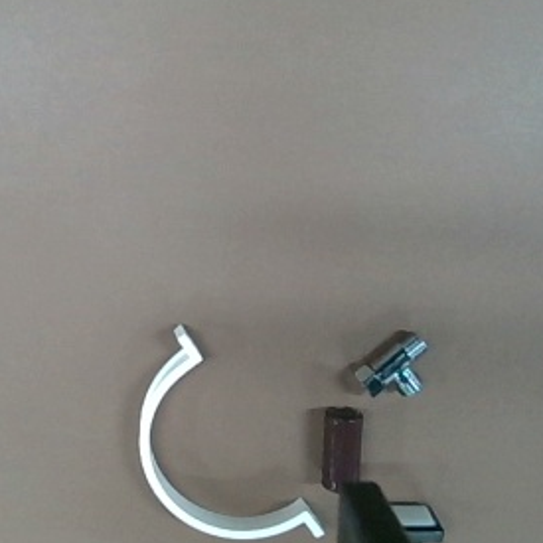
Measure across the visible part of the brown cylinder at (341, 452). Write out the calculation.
Physical size ≈ 6.1 cm
Endpoints: (340, 486), (344, 408)
Size in pixels = √((344 - 340)² + (486 - 408)²) = 78 px
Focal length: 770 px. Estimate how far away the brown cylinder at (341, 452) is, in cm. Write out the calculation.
Distance from the camera = focal length · physical size / size in pixels = 770 · 6.1 / 78 = 60.2 cm
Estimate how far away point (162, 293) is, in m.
0.59
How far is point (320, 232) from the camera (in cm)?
58.9
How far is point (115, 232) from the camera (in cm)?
58.5
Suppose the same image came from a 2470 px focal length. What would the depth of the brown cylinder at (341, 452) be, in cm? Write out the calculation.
Distance from the camera = focal length · physical size / size in pixels = 2470 · 6.1 / 78 = 193.2 cm
